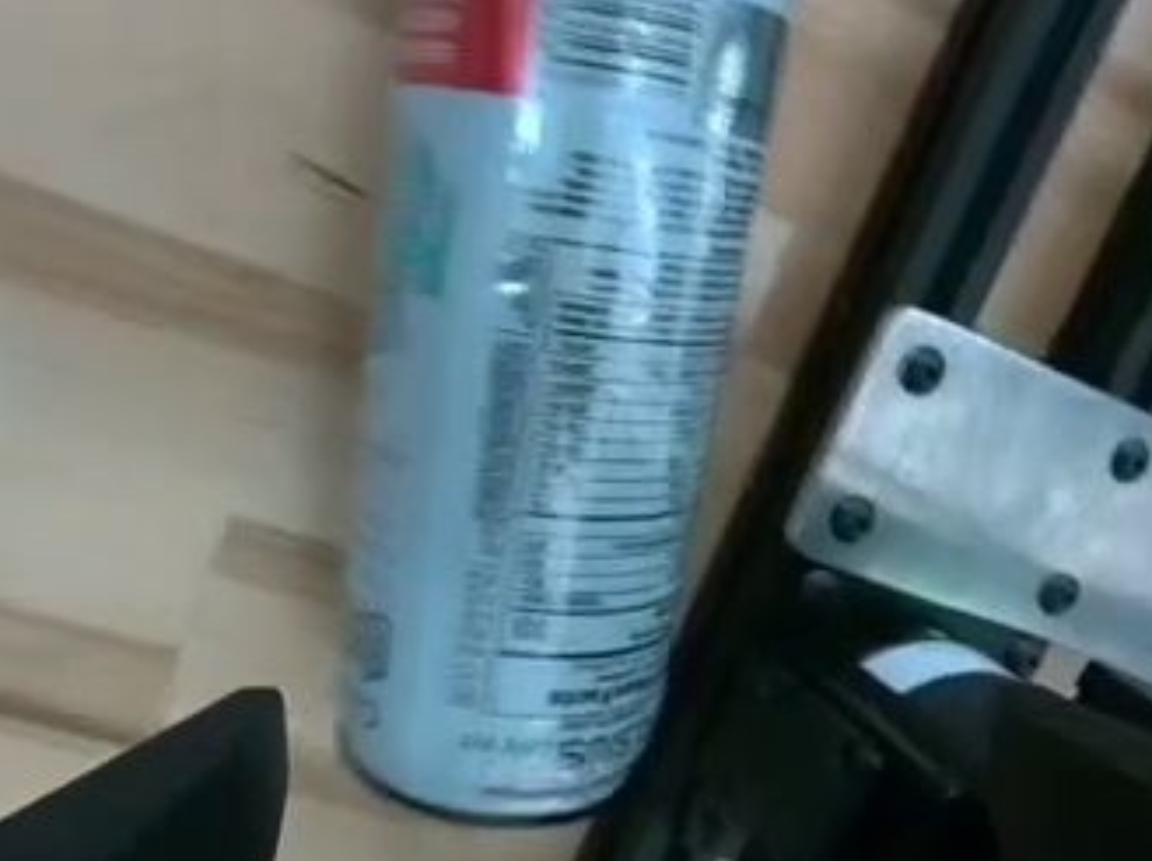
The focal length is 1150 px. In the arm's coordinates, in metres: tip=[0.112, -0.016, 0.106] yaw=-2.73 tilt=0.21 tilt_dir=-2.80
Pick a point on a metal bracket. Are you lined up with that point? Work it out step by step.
Metal bracket: pixel (1118, 530)
Where the gripper would land: (541, 537)
Offset right in the picture ≈ 0.133 m
Offset up in the picture ≈ -0.023 m
Picture right, in the arm's axes = (cos(yaw), sin(yaw)) = (cos(-2.73), sin(-2.73)) = (-0.916, -0.400)
Picture up, in the arm's axes = (-sin(yaw), cos(yaw)) = (0.400, -0.916)
Move = offset right × picture right + offset up × picture up = 0.133 × (-0.916, -0.400) + (-0.023) × (0.400, -0.916) = (-0.131, -0.032) m
New position = tip + move = (0.112, -0.016) + (-0.131, -0.032) = (-0.019, -0.048) m
Length of the move = √((-0.131)² + (-0.032)²) = 0.135 m
Lined up (within 0.02 m)? 0.135 ≥ 0.02, so no
